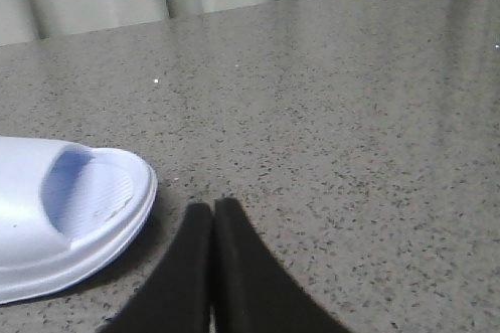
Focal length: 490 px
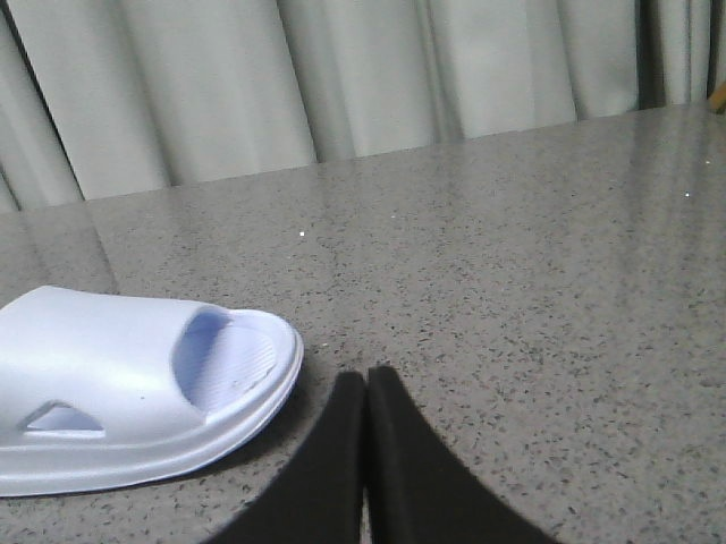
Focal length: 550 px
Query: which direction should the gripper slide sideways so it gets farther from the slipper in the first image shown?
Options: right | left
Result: right
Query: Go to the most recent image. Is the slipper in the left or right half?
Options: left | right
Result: left
